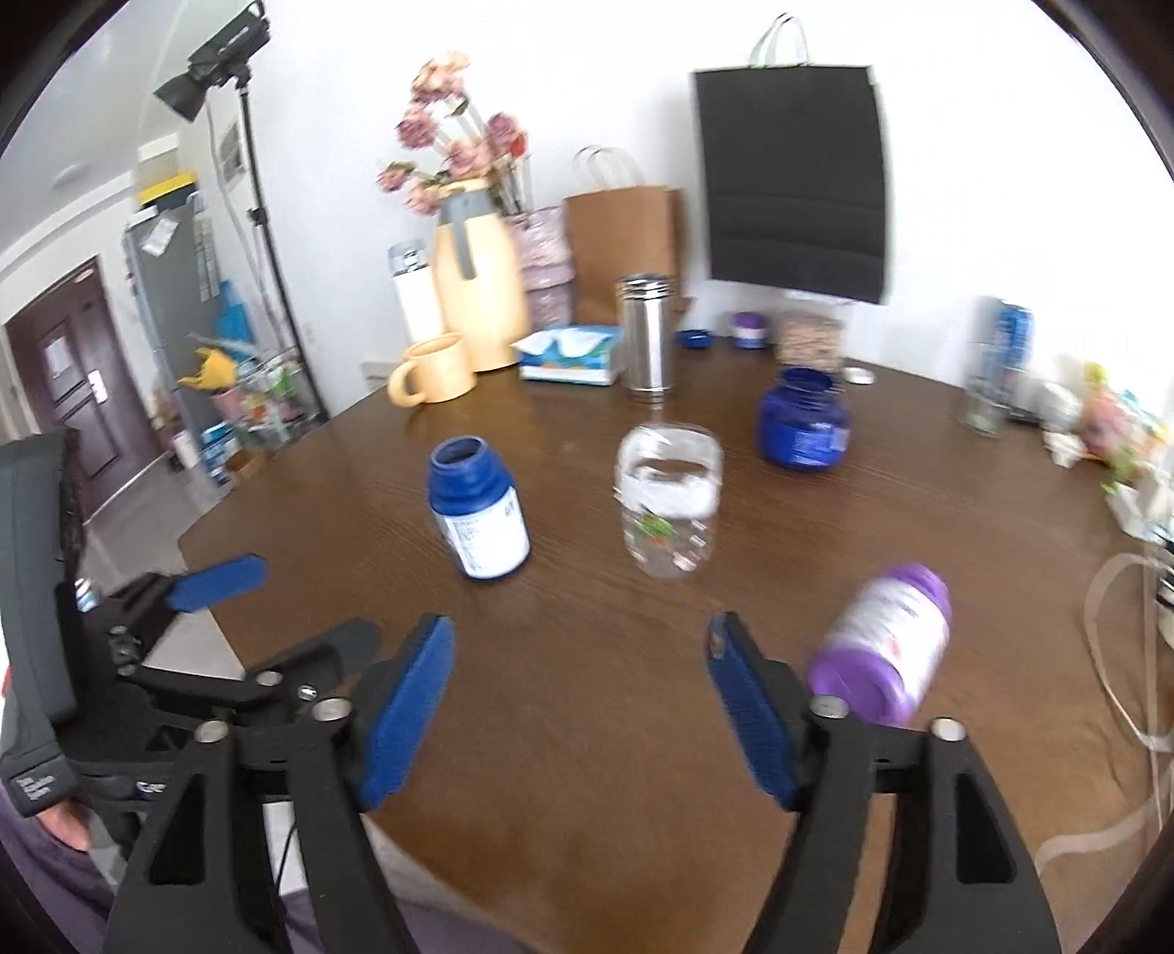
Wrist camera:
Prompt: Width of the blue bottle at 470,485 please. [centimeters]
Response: 5.8 centimetres

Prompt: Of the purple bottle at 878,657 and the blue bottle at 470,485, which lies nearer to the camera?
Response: the purple bottle

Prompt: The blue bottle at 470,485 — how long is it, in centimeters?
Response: 10.6 centimetres

